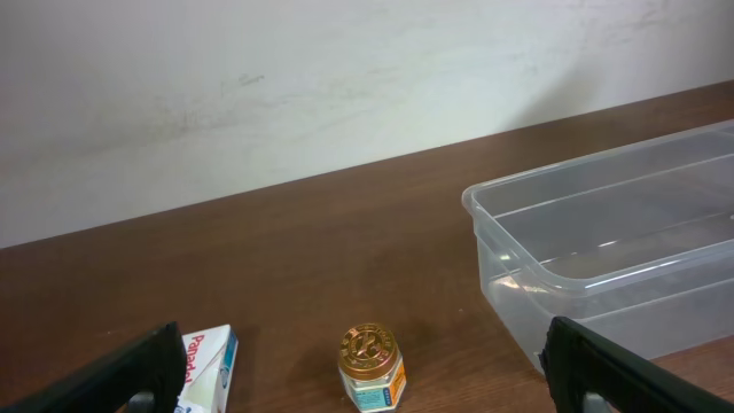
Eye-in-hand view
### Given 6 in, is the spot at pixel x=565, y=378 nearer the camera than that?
yes

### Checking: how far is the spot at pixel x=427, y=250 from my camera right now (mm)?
Somewhere near 402 mm.

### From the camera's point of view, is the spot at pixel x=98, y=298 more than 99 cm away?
no

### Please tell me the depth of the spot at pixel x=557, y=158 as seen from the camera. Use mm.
It's 535 mm away.

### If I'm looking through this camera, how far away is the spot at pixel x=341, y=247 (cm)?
Somewhere near 43.5 cm.

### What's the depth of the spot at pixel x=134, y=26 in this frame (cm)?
Roughly 49.2 cm from the viewpoint.

